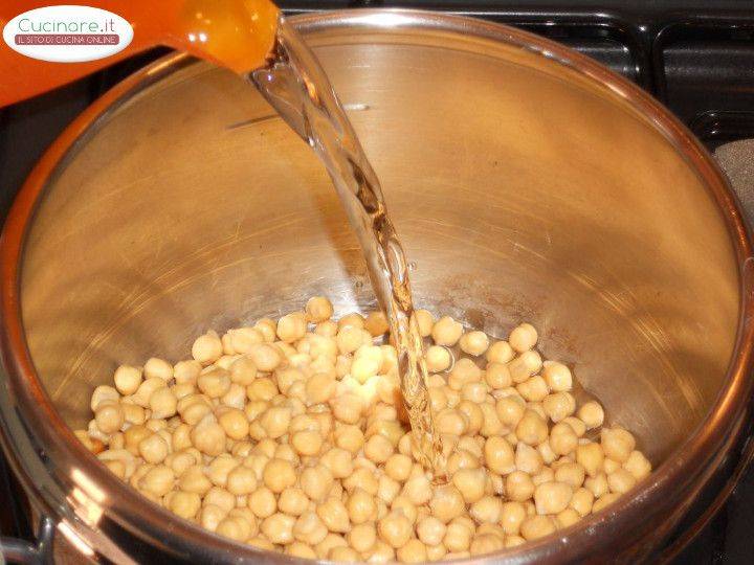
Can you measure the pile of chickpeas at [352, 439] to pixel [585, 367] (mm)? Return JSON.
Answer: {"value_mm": 96}
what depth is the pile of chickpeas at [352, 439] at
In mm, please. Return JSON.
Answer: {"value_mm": 563}
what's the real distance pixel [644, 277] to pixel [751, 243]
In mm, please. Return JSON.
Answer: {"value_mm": 73}
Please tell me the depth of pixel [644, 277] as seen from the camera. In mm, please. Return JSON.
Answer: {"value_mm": 545}
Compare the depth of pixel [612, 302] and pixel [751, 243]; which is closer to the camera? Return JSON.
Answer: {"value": "pixel [751, 243]"}
